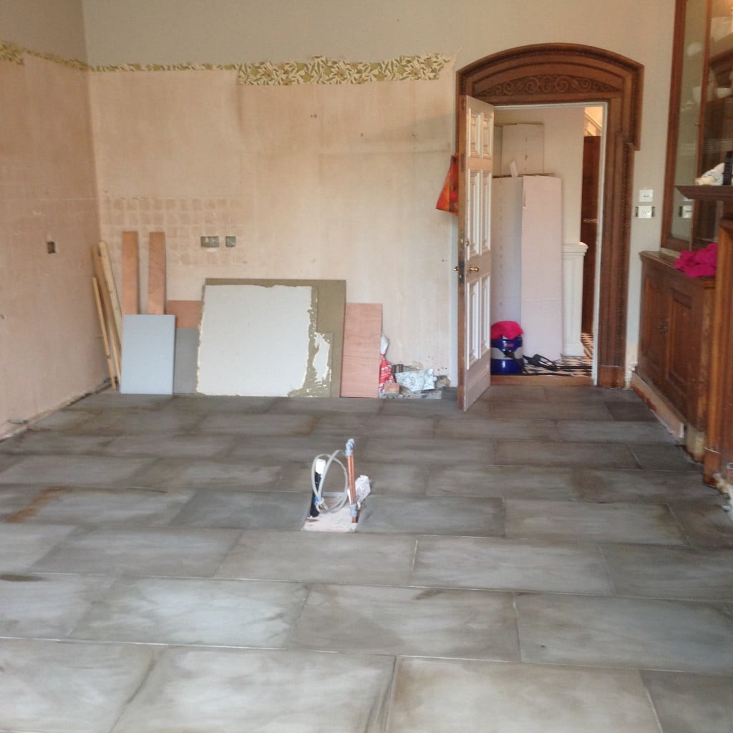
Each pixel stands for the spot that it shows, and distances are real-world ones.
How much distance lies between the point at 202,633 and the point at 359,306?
12.7ft

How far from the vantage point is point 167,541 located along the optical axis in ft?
12.1

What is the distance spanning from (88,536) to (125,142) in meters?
3.80

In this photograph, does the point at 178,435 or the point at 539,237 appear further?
the point at 539,237

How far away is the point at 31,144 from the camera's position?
5.61 meters

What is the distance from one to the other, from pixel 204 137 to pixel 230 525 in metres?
3.65

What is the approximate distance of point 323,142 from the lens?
6.26 meters

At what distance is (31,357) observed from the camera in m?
5.63

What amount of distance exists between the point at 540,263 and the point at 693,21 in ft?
7.98

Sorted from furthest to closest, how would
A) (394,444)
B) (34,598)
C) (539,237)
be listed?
(539,237) → (394,444) → (34,598)

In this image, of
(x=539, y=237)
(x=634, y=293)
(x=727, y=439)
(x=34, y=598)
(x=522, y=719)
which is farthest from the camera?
(x=539, y=237)

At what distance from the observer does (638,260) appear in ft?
20.1

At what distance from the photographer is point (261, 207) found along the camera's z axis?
642cm

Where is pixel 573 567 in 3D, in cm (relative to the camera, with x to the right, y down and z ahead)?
(87, 85, 338)

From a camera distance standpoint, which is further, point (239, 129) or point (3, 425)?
point (239, 129)

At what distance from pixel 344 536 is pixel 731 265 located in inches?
90.7

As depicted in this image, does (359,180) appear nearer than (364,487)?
No

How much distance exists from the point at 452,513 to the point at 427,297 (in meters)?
2.73

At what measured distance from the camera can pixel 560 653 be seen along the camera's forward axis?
2.75 metres

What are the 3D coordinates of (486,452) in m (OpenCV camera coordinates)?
(0.73, 0.52, 4.88)

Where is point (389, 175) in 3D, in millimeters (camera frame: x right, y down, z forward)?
(181, -1491, 6242)

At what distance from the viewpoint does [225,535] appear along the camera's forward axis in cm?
375

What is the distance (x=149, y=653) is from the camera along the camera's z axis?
9.17 feet
